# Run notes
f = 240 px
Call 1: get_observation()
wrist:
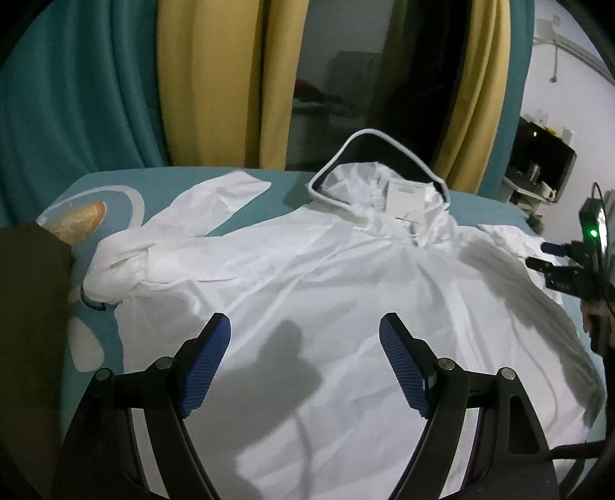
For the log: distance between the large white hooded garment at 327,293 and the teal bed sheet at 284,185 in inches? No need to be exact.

~8 inches

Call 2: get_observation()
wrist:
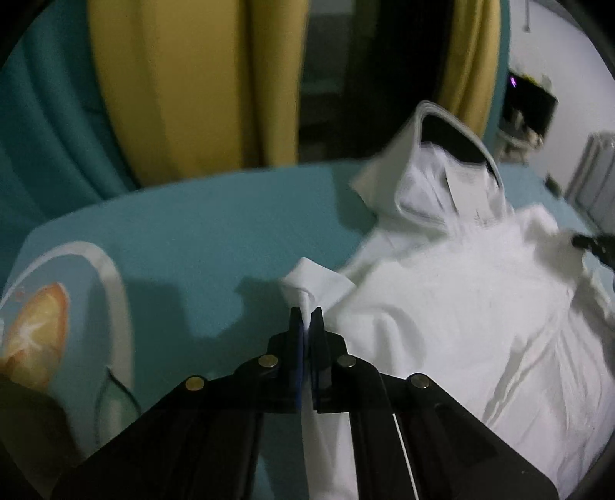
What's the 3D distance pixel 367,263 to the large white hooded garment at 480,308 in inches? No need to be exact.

~4 inches

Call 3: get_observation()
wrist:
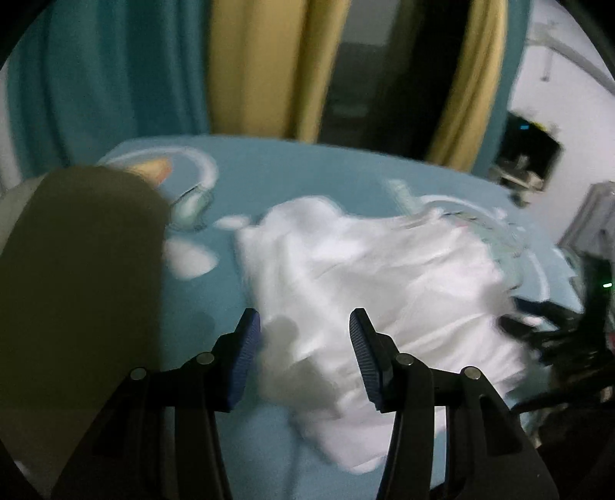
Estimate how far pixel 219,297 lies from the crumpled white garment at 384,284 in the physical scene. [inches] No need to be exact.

~6 inches

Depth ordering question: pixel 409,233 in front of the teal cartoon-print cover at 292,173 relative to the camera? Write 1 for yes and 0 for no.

1

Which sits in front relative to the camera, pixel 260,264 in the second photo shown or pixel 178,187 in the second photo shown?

pixel 260,264 in the second photo shown

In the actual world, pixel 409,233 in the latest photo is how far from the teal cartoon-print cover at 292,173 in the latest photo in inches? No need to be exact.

~8 inches

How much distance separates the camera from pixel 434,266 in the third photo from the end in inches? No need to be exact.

~9 inches

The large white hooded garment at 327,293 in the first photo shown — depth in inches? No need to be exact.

~8 inches

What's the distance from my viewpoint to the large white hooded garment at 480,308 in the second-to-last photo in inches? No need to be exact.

~6 inches

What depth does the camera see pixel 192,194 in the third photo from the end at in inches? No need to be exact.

~11 inches

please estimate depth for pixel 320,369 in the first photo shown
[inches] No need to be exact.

~6 inches

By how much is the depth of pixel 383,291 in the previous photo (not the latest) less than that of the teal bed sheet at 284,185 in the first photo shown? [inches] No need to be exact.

8 inches

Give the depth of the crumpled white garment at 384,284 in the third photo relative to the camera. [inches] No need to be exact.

~9 inches

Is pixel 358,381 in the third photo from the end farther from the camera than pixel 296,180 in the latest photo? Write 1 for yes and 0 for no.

0

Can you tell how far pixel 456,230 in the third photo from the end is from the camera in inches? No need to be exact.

~11 inches

